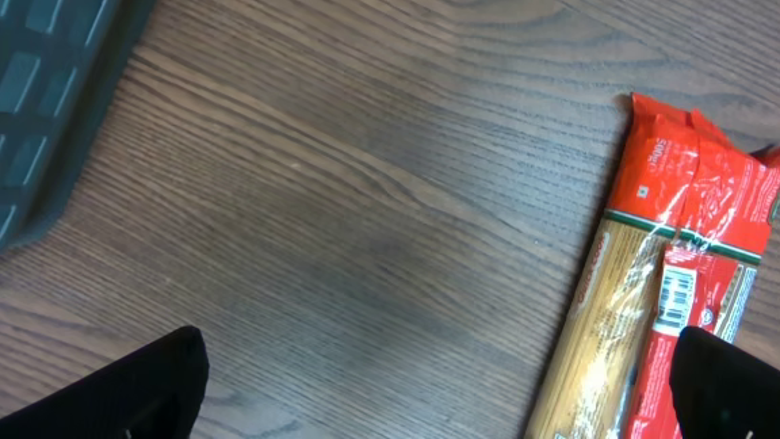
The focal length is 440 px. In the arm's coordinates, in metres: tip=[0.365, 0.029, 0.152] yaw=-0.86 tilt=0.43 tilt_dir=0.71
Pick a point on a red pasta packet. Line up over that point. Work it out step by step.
Red pasta packet: pixel (721, 213)
Spot straight below the gripper: (431, 249)
Offset right in the image ≈ 0.142 m
Offset up in the image ≈ 0.024 m
Image right, in the arm's axes = (cos(yaw), sin(yaw)) = (cos(-0.86), sin(-0.86)) = (0.652, -0.758)
Image up, in the arm's axes = (-sin(yaw), cos(yaw)) = (0.758, 0.652)
Move = offset right × image right + offset up × image up = 0.142 × (0.652, -0.758) + 0.024 × (0.758, 0.652) = (0.111, -0.092) m
New position = tip + move = (0.365, 0.029) + (0.111, -0.092) = (0.476, -0.063) m
Length of the move = √(0.111² + (-0.092)²) = 0.144 m
Lined up before the move (within 0.02 m)? 0.144 ≥ 0.02, so no
